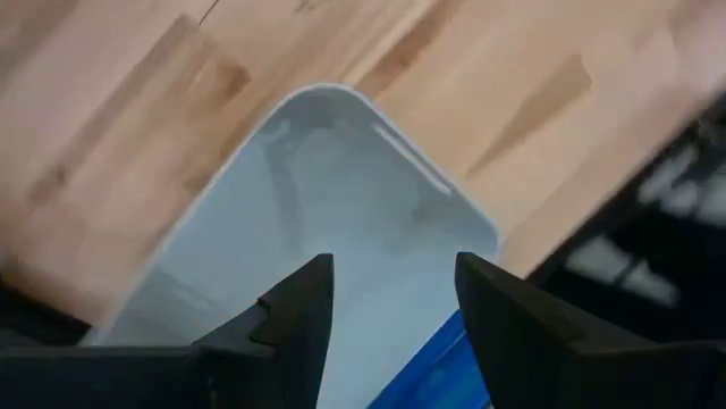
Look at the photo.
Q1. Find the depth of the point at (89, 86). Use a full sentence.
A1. Seen from the camera, the point at (89, 86) lies at a depth of 183 millimetres.

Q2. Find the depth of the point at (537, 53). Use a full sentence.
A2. Seen from the camera, the point at (537, 53) lies at a depth of 255 millimetres.

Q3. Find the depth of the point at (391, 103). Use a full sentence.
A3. Seen from the camera, the point at (391, 103) lies at a depth of 236 millimetres.

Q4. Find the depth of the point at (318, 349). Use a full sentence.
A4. Seen from the camera, the point at (318, 349) lies at a depth of 84 millimetres.

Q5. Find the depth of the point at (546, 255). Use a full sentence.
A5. Seen from the camera, the point at (546, 255) lies at a depth of 337 millimetres.

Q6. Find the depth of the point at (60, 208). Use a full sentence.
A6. Seen from the camera, the point at (60, 208) lies at a depth of 200 millimetres.

